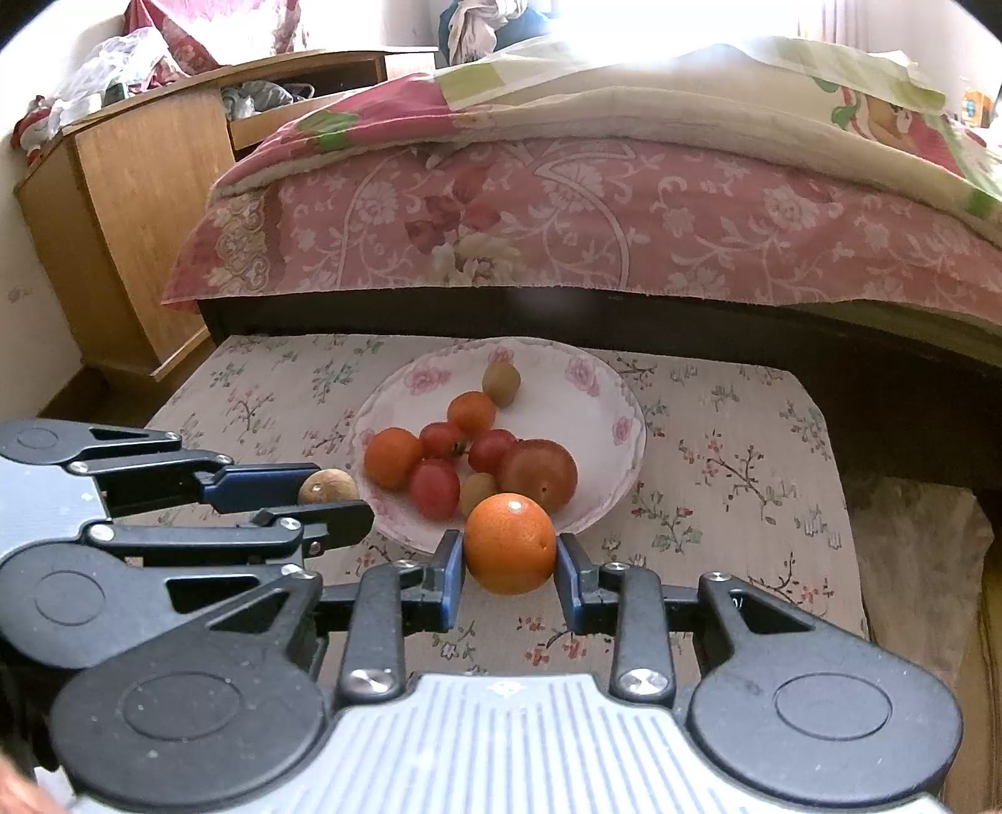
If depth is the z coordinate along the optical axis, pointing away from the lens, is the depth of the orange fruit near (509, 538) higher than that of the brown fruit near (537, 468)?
no
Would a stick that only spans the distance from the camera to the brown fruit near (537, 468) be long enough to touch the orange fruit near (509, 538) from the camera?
yes
